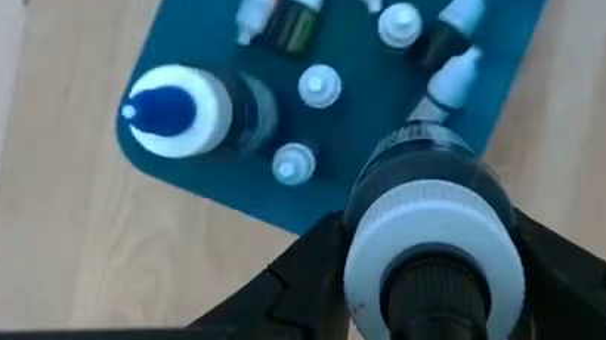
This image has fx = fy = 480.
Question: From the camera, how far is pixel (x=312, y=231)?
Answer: roughly 9.3 centimeters

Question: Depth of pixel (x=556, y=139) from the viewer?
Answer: roughly 22.0 centimeters

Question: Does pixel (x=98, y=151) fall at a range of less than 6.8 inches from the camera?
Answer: no

